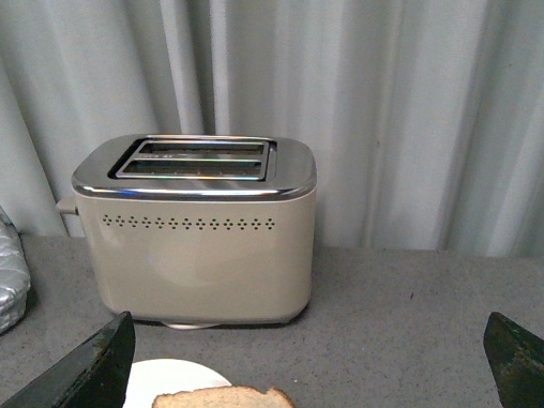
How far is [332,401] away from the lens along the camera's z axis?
402 mm

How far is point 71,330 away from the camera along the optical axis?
1.593 feet

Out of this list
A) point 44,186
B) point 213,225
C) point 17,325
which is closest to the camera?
point 213,225

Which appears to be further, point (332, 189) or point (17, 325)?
point (332, 189)

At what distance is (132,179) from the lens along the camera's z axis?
0.42 metres

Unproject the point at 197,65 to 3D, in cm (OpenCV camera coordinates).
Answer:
(-9.9, -18.3, 57.4)

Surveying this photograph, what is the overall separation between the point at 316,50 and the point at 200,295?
332 mm

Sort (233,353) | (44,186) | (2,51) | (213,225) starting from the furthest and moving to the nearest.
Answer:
1. (44,186)
2. (2,51)
3. (233,353)
4. (213,225)

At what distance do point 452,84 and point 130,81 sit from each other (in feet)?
1.31

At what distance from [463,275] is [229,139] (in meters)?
0.37

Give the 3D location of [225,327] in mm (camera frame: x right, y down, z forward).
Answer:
(-54, 144, 490)

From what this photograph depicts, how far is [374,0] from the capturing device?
0.52 meters

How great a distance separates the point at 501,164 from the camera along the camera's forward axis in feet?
1.93

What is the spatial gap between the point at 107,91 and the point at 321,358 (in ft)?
1.37

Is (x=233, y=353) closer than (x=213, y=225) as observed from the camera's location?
No

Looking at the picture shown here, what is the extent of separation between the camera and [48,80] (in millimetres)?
583

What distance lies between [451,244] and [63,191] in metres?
0.61

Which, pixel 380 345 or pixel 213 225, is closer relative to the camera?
pixel 213 225

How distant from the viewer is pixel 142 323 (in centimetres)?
49.6

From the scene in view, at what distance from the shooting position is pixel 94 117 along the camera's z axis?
0.57m

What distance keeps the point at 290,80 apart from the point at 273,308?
0.30 metres

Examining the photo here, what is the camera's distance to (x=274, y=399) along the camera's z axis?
1.193 feet

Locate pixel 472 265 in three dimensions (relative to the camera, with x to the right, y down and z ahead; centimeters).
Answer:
(28.7, 8.8, 60.7)
